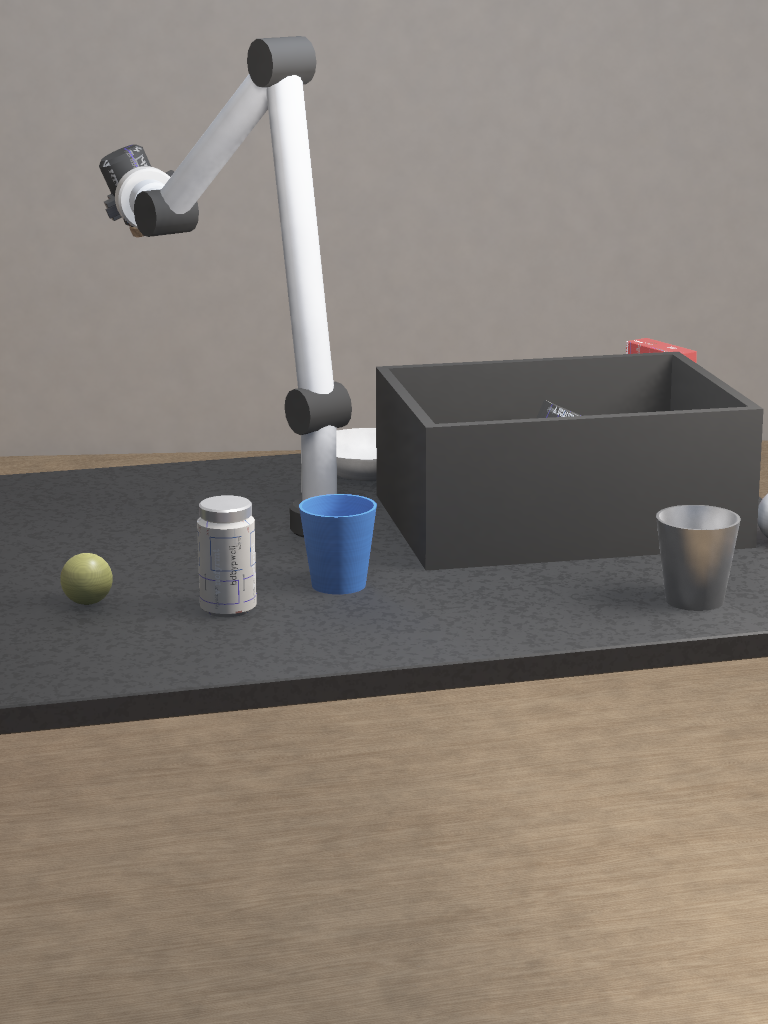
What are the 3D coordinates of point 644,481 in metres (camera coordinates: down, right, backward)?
(-0.035, 0.302, -2.371)

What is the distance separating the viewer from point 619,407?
2646 millimetres

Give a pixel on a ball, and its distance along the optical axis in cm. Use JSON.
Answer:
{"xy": [86, 578], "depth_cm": 221.5}

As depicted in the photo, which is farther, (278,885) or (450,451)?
(278,885)

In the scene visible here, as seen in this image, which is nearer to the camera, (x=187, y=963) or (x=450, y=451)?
(x=450, y=451)

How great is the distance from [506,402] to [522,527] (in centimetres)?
30.1

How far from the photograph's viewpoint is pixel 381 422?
2566 mm

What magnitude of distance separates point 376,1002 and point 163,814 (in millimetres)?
704

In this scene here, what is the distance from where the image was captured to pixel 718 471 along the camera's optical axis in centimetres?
238.5

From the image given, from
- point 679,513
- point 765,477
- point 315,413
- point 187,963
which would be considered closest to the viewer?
point 679,513

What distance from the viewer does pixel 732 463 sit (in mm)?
2385

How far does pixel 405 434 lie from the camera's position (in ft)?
7.935

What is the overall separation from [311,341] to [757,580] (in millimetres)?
587

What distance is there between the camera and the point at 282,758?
144.87 inches

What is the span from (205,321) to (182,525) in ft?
9.955

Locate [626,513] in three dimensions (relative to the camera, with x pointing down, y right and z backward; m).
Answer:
(0.002, 0.282, -2.378)

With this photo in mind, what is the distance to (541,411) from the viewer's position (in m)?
2.559

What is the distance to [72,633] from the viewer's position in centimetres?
216.3
